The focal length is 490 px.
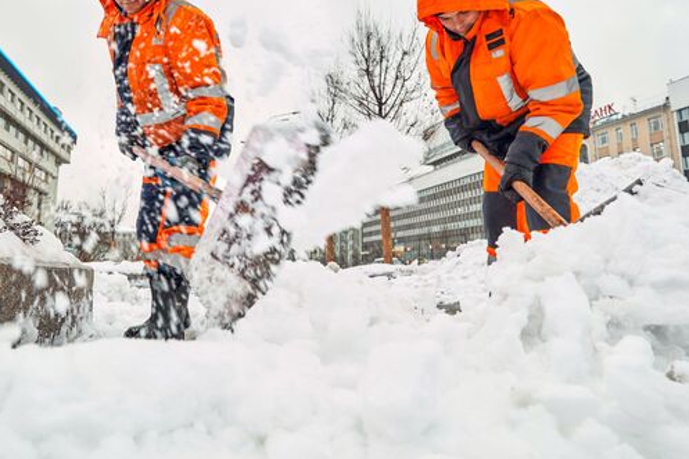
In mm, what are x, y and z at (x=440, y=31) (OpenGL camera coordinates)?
(554, 1175, -2898)

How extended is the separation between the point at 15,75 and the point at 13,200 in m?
46.6

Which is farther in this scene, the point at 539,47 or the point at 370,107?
the point at 370,107

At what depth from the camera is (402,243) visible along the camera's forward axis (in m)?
74.5

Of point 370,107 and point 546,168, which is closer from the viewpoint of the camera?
point 546,168

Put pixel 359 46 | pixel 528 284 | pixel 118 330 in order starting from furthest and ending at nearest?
pixel 359 46
pixel 118 330
pixel 528 284

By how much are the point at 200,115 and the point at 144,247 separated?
0.77 metres

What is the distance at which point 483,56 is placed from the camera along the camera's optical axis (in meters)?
2.72

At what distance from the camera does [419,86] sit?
13.3 meters

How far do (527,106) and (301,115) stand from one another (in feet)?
4.25

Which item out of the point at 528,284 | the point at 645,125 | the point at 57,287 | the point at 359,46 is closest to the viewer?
the point at 528,284

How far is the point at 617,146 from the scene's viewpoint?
54078mm

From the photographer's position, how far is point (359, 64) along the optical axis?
13387 mm

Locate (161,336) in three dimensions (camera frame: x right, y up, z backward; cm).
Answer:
(-92, -53, -238)

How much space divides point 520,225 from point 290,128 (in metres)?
1.56

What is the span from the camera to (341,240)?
2937 centimetres

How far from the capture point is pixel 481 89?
284cm

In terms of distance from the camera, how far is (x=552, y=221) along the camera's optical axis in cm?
236

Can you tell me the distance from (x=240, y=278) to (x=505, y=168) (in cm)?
148

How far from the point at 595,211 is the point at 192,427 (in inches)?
92.1

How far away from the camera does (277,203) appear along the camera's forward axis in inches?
93.5

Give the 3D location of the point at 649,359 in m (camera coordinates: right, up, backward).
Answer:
(0.72, -0.31, -1.29)

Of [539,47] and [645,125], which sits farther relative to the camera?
[645,125]
